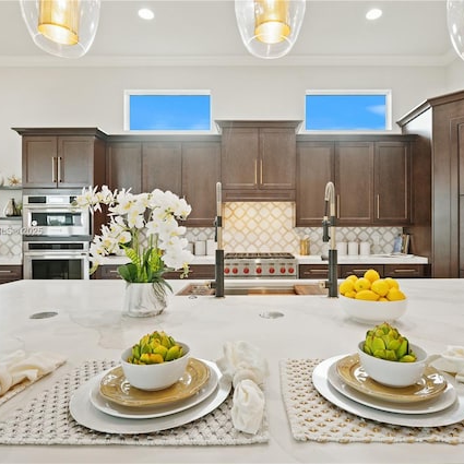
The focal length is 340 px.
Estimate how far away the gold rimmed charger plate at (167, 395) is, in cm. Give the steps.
Opposite edges: (99, 391), (209, 378)
True size ~ 21.1 cm
Size in the image = sqrt((209 - 99)**2 + (391 - 378)**2) = 111 px
Depth = focal length * true size / size in the image = 340 * 21.1 / 111 = 64.6 cm
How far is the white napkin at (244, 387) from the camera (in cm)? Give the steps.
Opposite edges: (235, 341), (257, 434)
True size ~ 19.4 cm
Size in the image = sqrt((257 - 235)**2 + (434 - 341)**2) = 96 px
Depth = focal length * true size / size in the image = 340 * 19.4 / 96 = 68.7 cm
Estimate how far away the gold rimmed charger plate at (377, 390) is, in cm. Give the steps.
Opposite edges: (335, 368), (446, 387)
True size ~ 21.8 cm
Size in the image = sqrt((446 - 335)**2 + (387 - 368)**2) = 113 px
Depth = focal length * true size / size in the image = 340 * 21.8 / 113 = 65.6 cm
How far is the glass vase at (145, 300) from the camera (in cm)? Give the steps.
Opposite edges: (123, 299), (167, 299)
True size ~ 16.7 cm
Size in the image = 167 - 123 = 44 px
Depth = focal length * true size / size in the image = 340 * 16.7 / 44 = 129.0 cm
